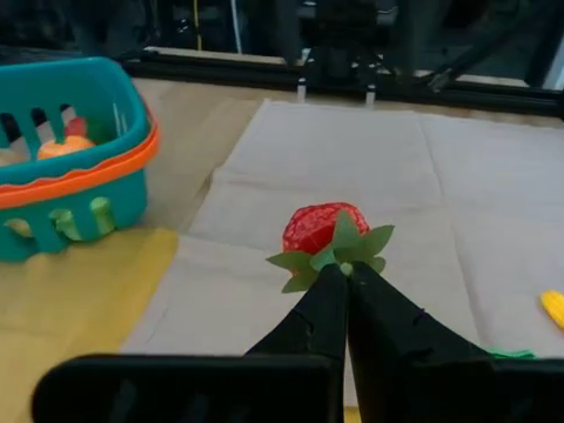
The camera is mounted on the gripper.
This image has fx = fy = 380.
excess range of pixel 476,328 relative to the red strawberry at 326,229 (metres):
0.13
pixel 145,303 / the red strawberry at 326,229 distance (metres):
0.19
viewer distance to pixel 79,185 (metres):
0.26
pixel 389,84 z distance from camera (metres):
0.58
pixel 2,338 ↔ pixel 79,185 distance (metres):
0.11
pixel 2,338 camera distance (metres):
0.25
